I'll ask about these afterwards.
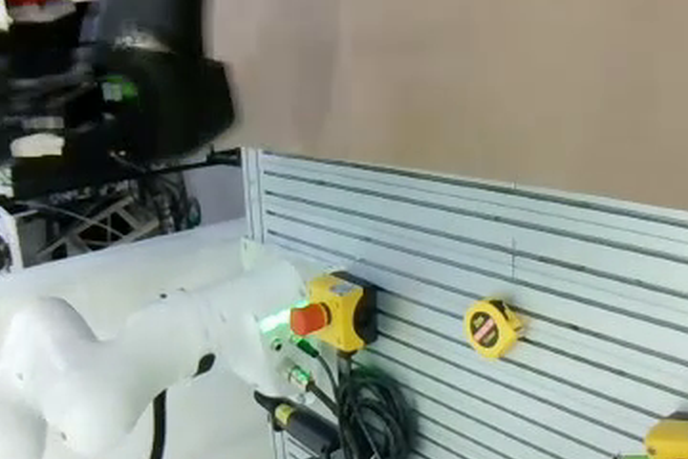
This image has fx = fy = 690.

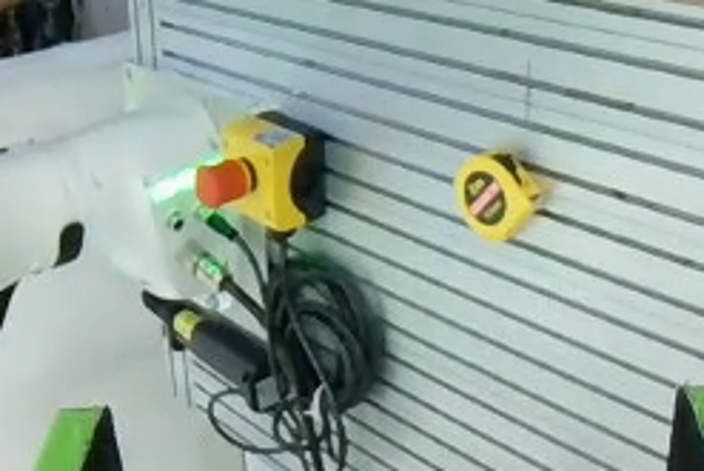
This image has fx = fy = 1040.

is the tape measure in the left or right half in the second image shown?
right
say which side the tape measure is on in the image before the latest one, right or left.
right
